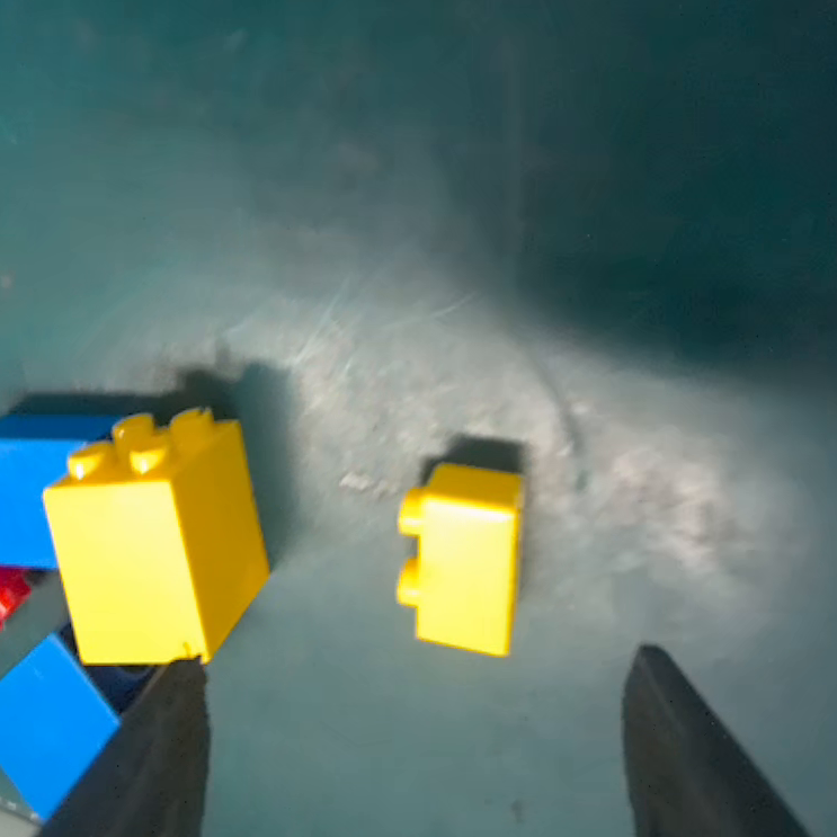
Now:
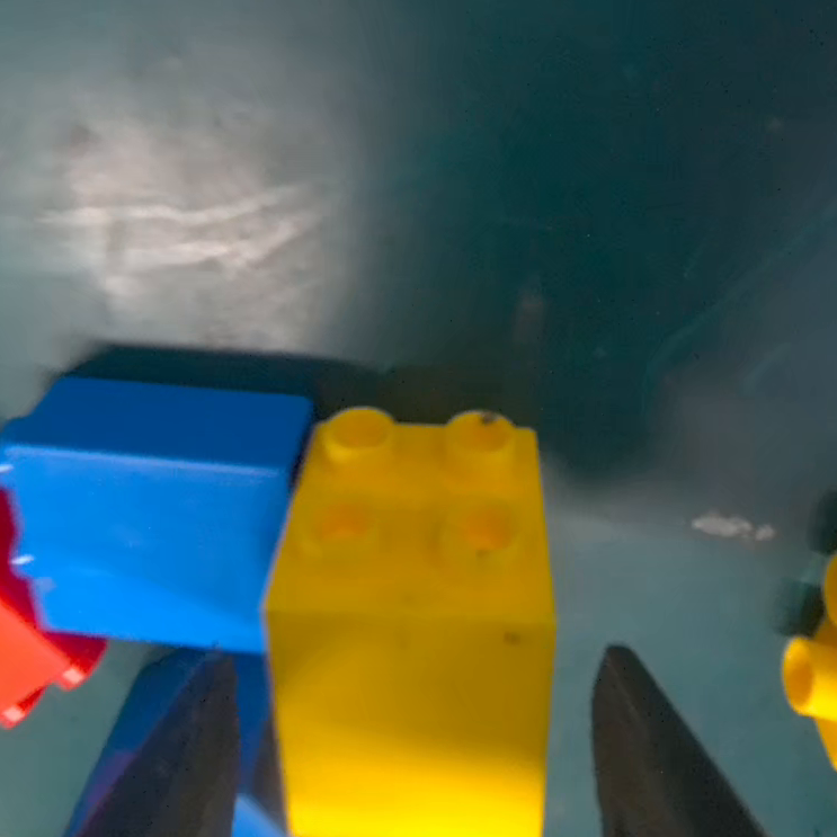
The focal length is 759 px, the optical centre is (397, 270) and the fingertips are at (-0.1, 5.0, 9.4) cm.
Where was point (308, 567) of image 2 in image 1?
[72, 478]
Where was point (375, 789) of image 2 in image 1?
[109, 615]
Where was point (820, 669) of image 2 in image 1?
[404, 569]
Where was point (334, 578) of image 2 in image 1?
[81, 481]
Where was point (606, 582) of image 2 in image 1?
[297, 524]
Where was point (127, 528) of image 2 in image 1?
[15, 488]
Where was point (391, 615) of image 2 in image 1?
[102, 493]
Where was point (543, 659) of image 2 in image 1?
[179, 513]
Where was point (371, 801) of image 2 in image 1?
[109, 625]
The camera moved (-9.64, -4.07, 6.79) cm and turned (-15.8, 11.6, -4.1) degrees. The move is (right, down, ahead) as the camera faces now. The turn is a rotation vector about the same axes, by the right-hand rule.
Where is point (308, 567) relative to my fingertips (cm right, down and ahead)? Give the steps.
In image 1: (72, 478)
Lens distortion: small
Corrected for the turn = (72, 478) rotated by (15.8, -11.6, 4.1) degrees = (-123, 243)
Disparity in x = -123 - 308 = -431 px
Pixels from centre = -123 - 397 = -520 px
Depth = (focal length * move right - pixels from centre * move ahead) / disparity = (759 * (-9.64) - (-520) * 6.79) / (-431) = (-7316.76 - (-3530.8)) / (-431) = -3785.96 / (-431) = 8.8 cm
Right of the camera ≈ -1.0 cm
Down from the camera ≈ 3.2 cm
Offset = (right, down, depth) - fingertips = (-1.0, 3.2, 8.8) - (-0.1, 5.0, 9.4) = (-0.9, -1.8, -0.6) cm
Would closing now pinch that exact spot? no
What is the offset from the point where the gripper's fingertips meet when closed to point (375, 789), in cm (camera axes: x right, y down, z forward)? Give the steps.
In image 1: (109, 615)
Lens distortion: small
Corrected for the turn = (109, 615) rotated by (15.8, -11.6, 4.1) degrees = (-69, 380)
Disparity in x = -69 - 375 = -444 px
Pixels from centre = -69 - 397 = -466 px
Depth = (focal length * move right - pixels from centre * move ahead) / disparity = (759 * (-9.64) - (-466) * 6.79) / (-444) = (-7316.76 - (-3164.14)) / (-444) = -4152.62 / (-444) = 9.4 cm
Right of the camera ≈ -0.3 cm
Down from the camera ≈ 6.0 cm
Offset = (right, down, depth) - fingertips = (-0.3, 6.0, 9.4) - (-0.1, 5.0, 9.4) = (-0.2, 1.0, 0.0) cm
Would closing now pinch that exact spot? yes
